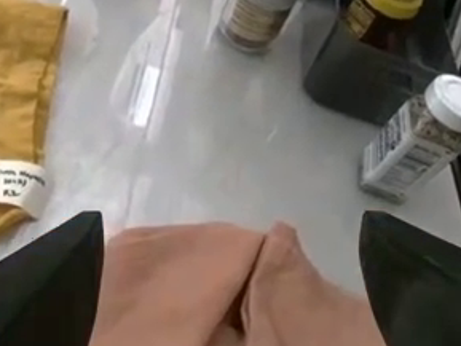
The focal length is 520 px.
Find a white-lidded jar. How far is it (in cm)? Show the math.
Position in the image: (418, 142)
Endpoints: (395, 115), (445, 164)
Apparent size = √((445 − 395)² + (164 − 115)²) = 70 px
Actual size ≈ 5.1 cm
Distance from the camera = focal length × actual size ÷ apparent size = 520 × 5.1 ÷ 70 = 37.9 cm
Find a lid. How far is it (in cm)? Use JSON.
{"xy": [458, 102], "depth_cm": 35.7}
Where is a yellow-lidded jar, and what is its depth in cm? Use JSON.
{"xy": [386, 5], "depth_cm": 40.4}
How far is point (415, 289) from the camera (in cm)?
8.4
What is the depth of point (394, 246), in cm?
9.0
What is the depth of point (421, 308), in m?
0.08
